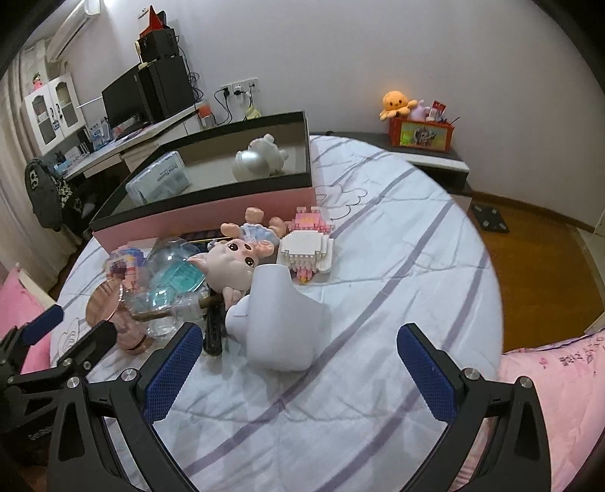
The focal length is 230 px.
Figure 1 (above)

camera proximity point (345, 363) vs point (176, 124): point (345, 363)
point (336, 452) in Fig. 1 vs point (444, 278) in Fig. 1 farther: point (444, 278) in Fig. 1
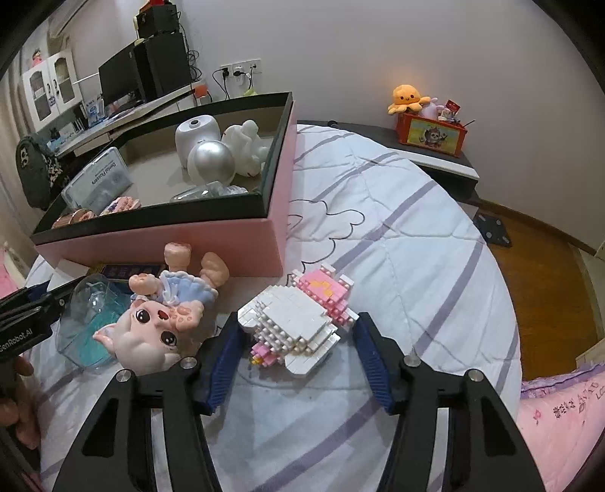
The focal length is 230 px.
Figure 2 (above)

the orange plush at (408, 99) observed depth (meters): 0.764
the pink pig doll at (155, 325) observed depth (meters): 0.087
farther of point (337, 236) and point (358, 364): point (337, 236)
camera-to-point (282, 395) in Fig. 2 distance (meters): 0.096
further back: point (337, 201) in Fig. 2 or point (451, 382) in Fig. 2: point (337, 201) in Fig. 2
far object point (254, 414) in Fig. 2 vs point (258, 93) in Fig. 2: point (258, 93) in Fig. 2
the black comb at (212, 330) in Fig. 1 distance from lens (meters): 0.145
